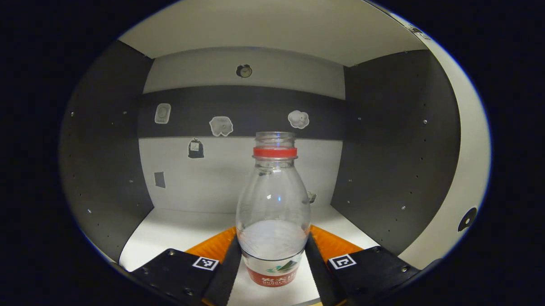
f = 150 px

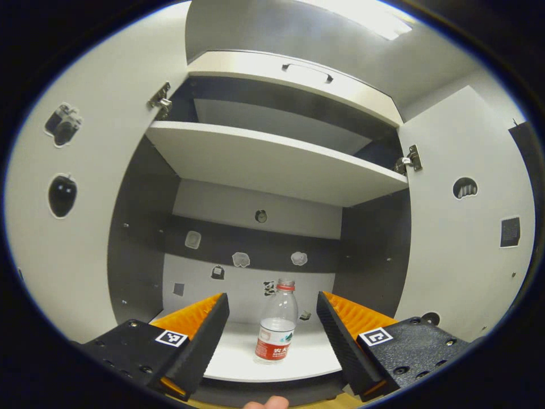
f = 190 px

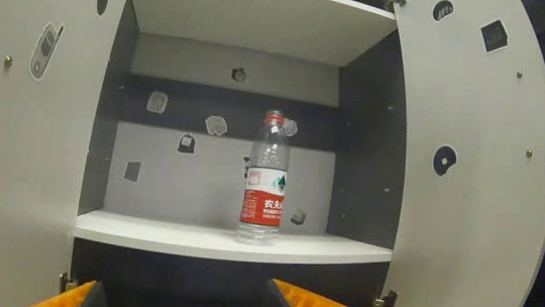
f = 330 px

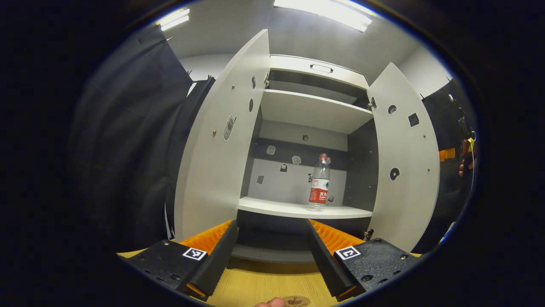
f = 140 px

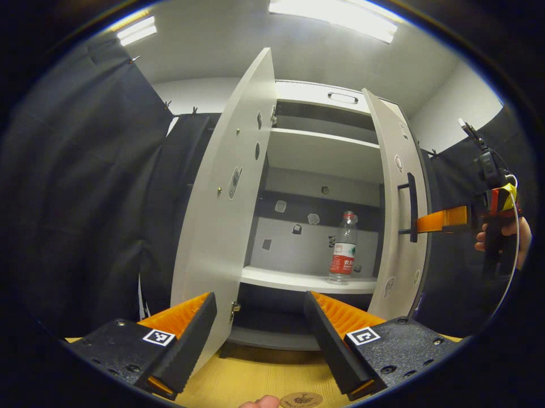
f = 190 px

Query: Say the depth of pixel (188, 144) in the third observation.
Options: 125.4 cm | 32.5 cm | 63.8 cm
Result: 63.8 cm
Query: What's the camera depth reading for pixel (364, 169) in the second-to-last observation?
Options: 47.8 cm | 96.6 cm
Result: 47.8 cm
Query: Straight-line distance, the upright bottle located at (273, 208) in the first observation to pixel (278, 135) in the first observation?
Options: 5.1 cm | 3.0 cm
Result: 5.1 cm
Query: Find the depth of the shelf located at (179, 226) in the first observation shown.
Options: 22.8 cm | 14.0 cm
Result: 22.8 cm
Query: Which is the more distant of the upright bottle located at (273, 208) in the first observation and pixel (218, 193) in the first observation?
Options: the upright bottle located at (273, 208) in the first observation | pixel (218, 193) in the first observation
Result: pixel (218, 193) in the first observation
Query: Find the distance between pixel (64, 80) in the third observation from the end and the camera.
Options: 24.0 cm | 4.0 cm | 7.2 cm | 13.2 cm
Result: 24.0 cm
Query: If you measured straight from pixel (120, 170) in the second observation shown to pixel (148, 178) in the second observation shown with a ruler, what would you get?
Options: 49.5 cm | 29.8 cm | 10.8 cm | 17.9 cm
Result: 10.8 cm
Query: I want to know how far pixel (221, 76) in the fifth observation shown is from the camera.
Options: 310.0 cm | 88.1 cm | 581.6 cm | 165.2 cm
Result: 165.2 cm
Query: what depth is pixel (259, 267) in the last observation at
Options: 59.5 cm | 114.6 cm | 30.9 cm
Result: 59.5 cm
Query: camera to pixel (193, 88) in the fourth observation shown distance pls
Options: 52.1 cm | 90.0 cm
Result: 90.0 cm
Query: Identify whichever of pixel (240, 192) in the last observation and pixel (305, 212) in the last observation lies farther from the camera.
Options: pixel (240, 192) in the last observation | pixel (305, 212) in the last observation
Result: pixel (305, 212) in the last observation
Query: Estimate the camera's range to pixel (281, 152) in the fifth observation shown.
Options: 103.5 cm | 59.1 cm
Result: 59.1 cm
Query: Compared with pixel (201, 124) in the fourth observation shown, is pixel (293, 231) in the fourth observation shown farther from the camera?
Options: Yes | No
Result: Yes
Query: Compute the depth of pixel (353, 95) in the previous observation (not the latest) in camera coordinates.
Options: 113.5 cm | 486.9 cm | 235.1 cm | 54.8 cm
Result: 54.8 cm
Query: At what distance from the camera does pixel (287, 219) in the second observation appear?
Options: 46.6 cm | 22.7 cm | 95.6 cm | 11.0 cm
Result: 46.6 cm
